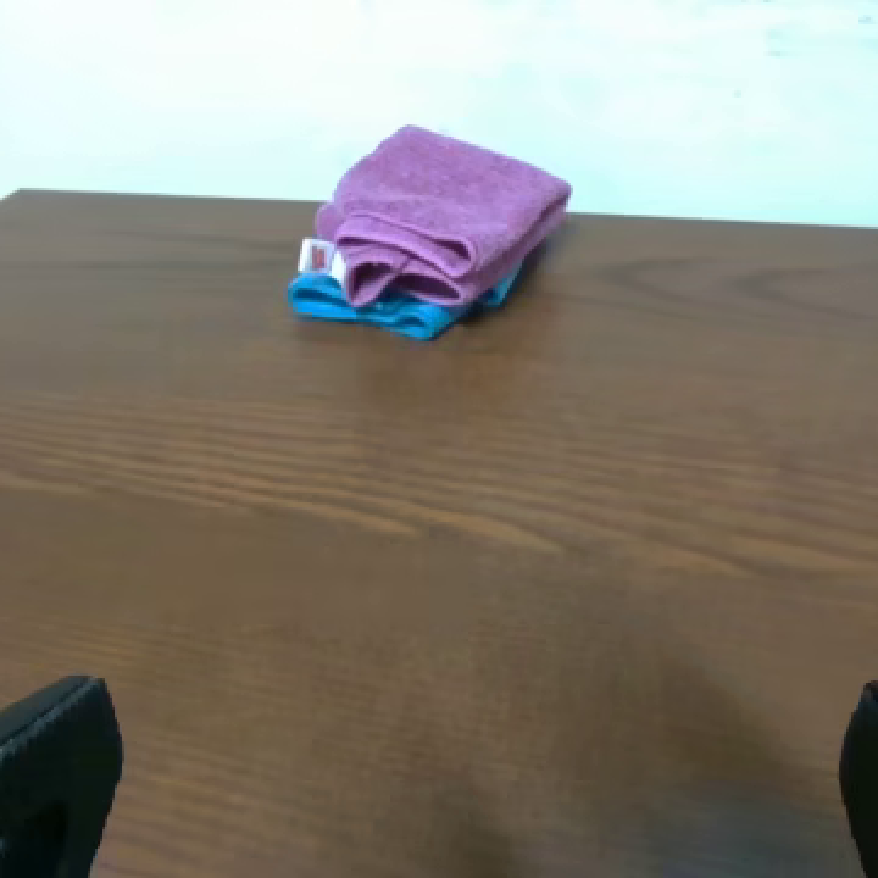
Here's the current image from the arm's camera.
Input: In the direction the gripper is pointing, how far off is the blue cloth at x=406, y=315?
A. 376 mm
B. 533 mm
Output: A. 376 mm
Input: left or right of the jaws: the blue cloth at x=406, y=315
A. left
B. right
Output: A. left
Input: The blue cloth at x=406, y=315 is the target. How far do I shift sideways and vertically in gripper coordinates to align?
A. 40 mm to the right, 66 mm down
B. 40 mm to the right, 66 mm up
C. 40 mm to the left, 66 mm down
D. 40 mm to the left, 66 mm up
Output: C. 40 mm to the left, 66 mm down
